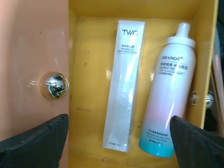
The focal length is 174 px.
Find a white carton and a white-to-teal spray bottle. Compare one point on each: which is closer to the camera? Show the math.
White carton: pixel (124, 84), depth ≈ 20.8 cm
White-to-teal spray bottle: pixel (168, 92), depth ≈ 18.5 cm
Comparison: 18.5 < 20.8
Answer: white-to-teal spray bottle
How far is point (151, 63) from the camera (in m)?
0.227
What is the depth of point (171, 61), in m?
0.184
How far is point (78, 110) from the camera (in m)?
0.249
